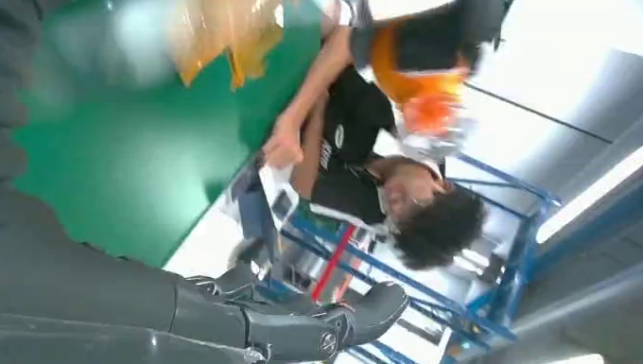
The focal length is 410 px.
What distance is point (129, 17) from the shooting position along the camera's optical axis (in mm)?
430

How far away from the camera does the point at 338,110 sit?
44.78 inches

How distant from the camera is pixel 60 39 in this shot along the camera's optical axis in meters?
0.374

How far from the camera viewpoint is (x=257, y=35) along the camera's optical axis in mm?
688

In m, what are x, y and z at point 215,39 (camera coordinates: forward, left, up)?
(0.583, 0.152, 0.203)

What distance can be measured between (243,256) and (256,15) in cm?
70.3

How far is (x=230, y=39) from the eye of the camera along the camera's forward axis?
0.618 metres

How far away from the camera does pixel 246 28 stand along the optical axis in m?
0.645

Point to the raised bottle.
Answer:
(414,85)

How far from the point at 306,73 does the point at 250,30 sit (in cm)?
34.0

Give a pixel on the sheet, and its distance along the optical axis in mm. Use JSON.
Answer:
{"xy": [234, 14], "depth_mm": 596}

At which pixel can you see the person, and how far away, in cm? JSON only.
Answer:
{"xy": [356, 147], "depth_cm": 116.3}

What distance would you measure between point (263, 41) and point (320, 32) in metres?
0.258

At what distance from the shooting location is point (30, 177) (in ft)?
1.323

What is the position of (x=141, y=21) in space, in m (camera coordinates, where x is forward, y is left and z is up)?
(0.447, 0.198, 0.177)

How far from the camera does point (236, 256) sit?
1145mm
